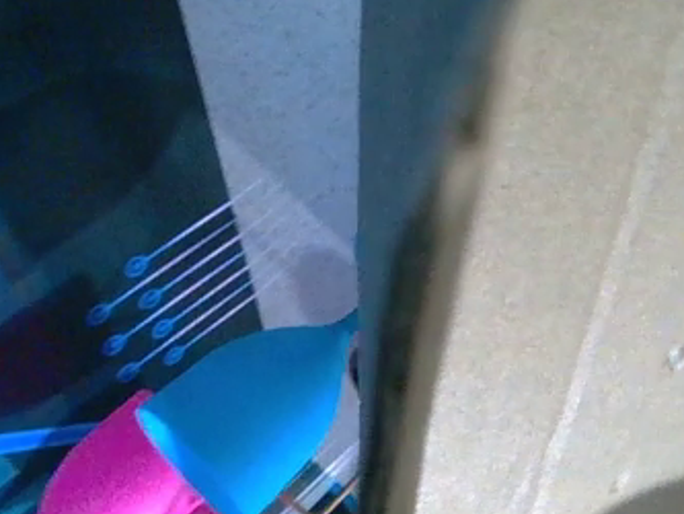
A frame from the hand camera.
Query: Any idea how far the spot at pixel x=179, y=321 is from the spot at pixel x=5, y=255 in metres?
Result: Around 0.174 meters.
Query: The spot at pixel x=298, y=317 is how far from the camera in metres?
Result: Around 0.646 meters.
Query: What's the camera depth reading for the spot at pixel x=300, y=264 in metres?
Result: Around 0.581 meters.
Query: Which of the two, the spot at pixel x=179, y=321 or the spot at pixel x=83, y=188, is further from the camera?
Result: The spot at pixel x=179, y=321.
